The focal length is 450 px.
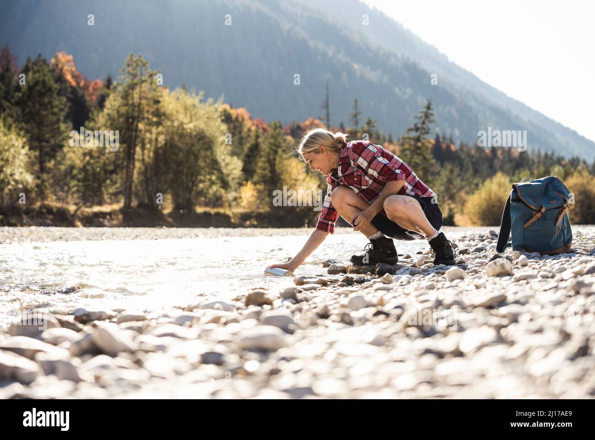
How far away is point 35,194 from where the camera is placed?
26.1 meters

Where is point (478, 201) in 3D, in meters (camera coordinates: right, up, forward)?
(13.24, 1.34, 33.19)

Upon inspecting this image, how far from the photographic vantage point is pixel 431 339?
6.79 ft

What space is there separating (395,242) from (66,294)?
631 cm

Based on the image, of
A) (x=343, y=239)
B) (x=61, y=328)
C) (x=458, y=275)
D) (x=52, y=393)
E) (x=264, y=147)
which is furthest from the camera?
(x=264, y=147)

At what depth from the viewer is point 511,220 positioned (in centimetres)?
464

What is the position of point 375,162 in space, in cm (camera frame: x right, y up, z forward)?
(70, 52, 408)

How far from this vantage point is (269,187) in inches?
1342

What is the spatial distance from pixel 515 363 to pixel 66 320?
2.39 m

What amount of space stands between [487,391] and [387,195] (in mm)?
2749

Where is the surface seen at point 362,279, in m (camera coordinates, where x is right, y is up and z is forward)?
(0.59, -0.54, 4.08)

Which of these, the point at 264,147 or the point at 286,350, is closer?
the point at 286,350

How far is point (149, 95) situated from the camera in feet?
94.9

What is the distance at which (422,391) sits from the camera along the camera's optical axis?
153 centimetres

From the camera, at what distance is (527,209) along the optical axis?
14.3 ft

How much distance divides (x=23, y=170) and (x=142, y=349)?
88.3 feet

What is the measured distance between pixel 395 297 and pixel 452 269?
74 cm

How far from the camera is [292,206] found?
31766 mm

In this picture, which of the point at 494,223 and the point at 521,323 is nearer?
the point at 521,323

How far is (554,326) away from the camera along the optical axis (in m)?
1.90

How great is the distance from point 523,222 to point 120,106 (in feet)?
93.7

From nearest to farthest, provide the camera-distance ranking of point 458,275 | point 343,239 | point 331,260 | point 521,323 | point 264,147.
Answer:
point 521,323 → point 458,275 → point 331,260 → point 343,239 → point 264,147

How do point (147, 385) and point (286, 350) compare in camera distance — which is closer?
point (147, 385)
